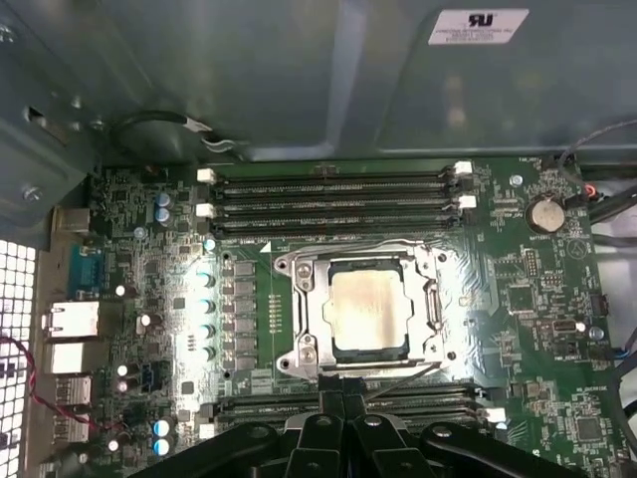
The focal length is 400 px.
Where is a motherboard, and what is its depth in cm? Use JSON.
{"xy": [237, 283], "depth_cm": 22.2}
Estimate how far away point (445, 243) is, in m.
0.237
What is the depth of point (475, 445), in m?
0.101
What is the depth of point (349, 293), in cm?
22.2
